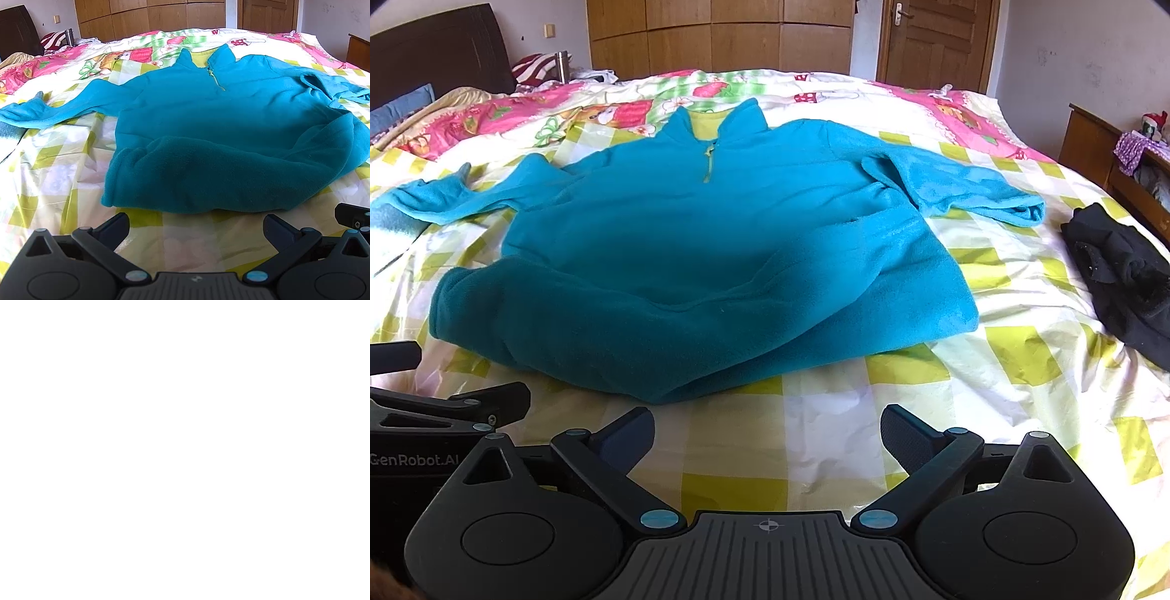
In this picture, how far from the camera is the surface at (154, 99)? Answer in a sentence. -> Measured from the camera, the surface at (154, 99) is 38.3 centimeters away.
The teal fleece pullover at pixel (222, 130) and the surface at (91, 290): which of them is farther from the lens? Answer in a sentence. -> Measured from the camera, the farther of the teal fleece pullover at pixel (222, 130) and the surface at (91, 290) is the teal fleece pullover at pixel (222, 130).
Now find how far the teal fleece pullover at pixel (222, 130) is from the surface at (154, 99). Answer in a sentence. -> As the crow flies, the surface at (154, 99) to the teal fleece pullover at pixel (222, 130) is 15.3 centimeters.
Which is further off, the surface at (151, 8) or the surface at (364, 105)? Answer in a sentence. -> Of the surface at (151, 8) and the surface at (364, 105), the one farther from the camera is the surface at (151, 8).
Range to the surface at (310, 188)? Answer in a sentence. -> Looking through the camera, the surface at (310, 188) is about 18.1 centimeters away.
